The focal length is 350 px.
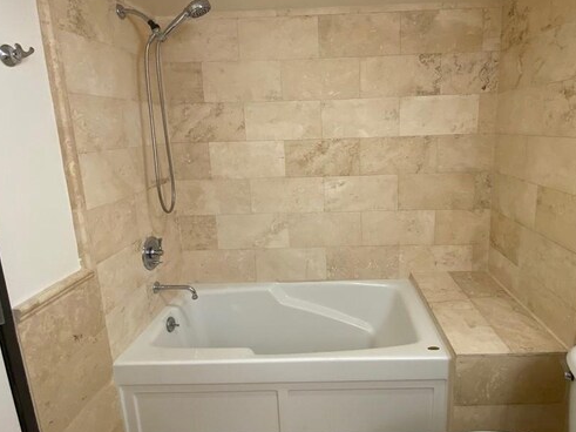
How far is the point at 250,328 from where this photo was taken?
234 cm

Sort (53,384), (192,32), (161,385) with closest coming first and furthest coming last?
(53,384), (161,385), (192,32)

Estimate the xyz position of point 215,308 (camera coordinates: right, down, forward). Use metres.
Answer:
(-0.44, 0.57, 2.33)

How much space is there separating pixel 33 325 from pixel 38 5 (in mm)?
1090

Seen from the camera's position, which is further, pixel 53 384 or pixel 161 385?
pixel 161 385

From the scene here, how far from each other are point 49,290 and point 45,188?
35 centimetres

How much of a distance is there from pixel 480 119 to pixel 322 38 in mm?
1043

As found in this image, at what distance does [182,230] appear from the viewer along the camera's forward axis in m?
2.35

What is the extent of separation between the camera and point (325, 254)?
229cm

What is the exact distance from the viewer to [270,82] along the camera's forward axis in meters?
2.05

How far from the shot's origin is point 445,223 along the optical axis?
7.06ft

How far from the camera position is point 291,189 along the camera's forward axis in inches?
86.6

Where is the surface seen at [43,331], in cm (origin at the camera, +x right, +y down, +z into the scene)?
(-80, 38, 129)

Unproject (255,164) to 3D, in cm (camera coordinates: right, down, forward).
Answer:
(-19, -32, 218)

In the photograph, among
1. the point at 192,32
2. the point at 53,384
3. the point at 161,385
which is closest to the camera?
the point at 53,384

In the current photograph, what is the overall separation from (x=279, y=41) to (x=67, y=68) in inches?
42.3

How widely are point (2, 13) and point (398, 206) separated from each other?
1943 millimetres

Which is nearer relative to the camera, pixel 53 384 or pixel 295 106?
pixel 53 384

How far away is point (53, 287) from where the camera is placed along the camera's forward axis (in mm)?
1350

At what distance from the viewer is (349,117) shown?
2050 mm

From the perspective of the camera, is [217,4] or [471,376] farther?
[217,4]

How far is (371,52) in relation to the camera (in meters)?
1.94

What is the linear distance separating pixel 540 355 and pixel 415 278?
33.2 inches
